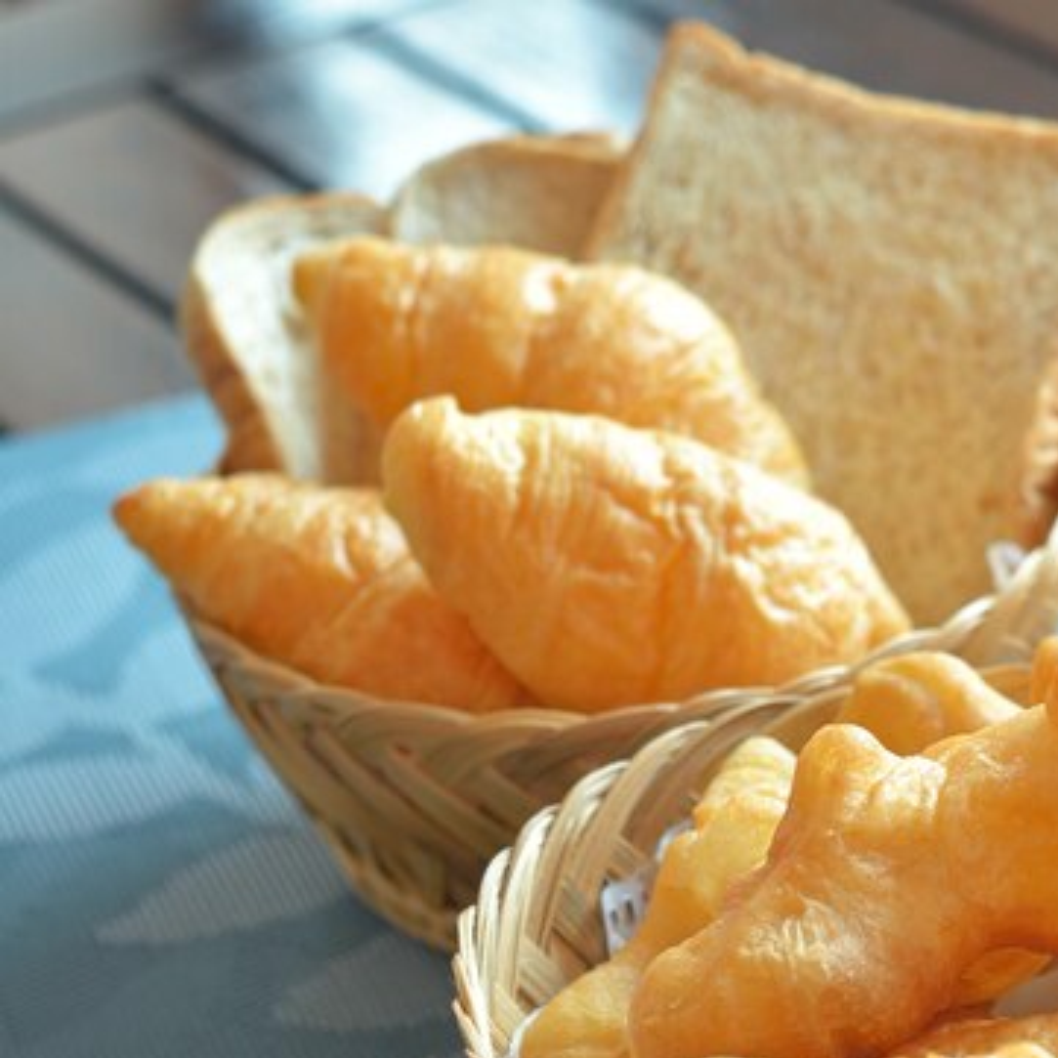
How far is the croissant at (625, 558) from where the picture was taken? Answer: It's 69.2 centimetres away.
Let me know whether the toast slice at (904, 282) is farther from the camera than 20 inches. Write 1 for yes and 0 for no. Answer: 1
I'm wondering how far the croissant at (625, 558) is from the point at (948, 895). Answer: About 13.0 centimetres.
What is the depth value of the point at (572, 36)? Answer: Somewhere near 110.4 centimetres.
